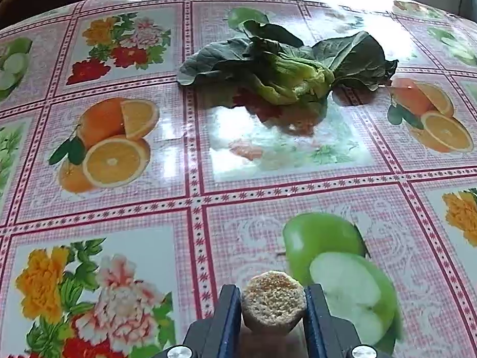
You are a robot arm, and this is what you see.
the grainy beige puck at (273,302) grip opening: 22 mm
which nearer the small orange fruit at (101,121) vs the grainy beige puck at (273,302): the grainy beige puck
